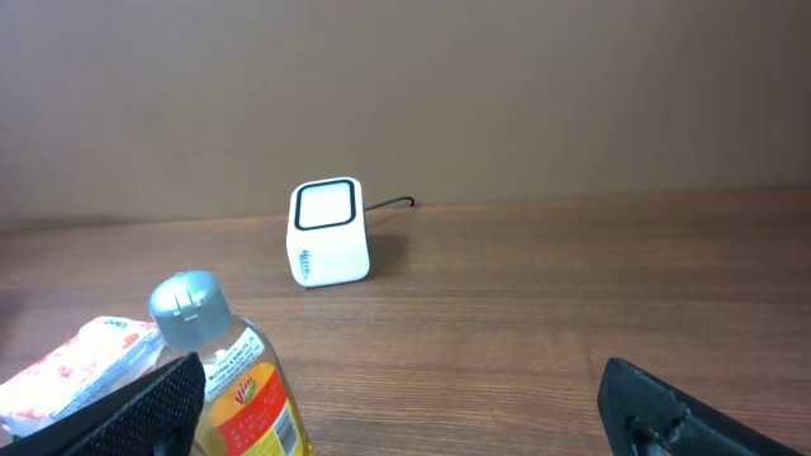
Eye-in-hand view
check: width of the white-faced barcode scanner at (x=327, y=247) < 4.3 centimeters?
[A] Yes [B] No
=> B
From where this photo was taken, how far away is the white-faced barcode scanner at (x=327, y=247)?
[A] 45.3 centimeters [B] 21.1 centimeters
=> A
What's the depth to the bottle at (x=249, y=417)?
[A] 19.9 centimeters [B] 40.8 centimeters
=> A
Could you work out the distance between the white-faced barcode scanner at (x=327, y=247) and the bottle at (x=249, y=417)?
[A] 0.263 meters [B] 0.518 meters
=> A
